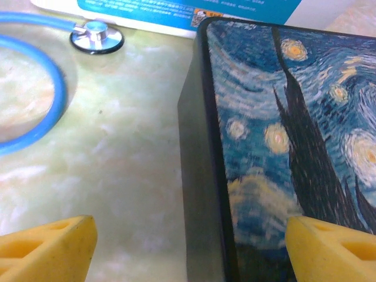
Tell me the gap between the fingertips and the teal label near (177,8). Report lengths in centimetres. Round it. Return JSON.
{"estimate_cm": 18}

